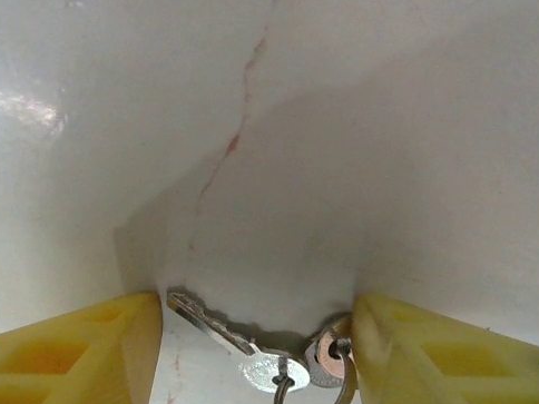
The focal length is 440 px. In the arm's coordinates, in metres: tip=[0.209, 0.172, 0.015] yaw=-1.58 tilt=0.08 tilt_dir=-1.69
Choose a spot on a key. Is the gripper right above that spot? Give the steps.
Key: at (265, 368)
Going straight down, the gripper lands at: (255, 311)
Offset right in the picture: about 0.002 m
Offset up in the picture: about -0.016 m
Picture right, in the arm's axes = (cos(yaw), sin(yaw)) = (cos(-1.58), sin(-1.58)) = (-0.009, -1.000)
Picture up, in the arm's axes = (-sin(yaw), cos(yaw)) = (1.000, -0.009)
Move = offset right * picture right + offset up * picture up = 0.002 * (-0.009, -1.000) + (-0.016) * (1.000, -0.009) = (-0.016, -0.002) m
Goal = tip + move = (0.209, 0.172) + (-0.016, -0.002) = (0.193, 0.170) m
Length of the move = sqrt((-0.016)^2 + (-0.002)^2) = 0.016 m
Lined up (within 0.02 m)? 0.016 < 0.02, so yes
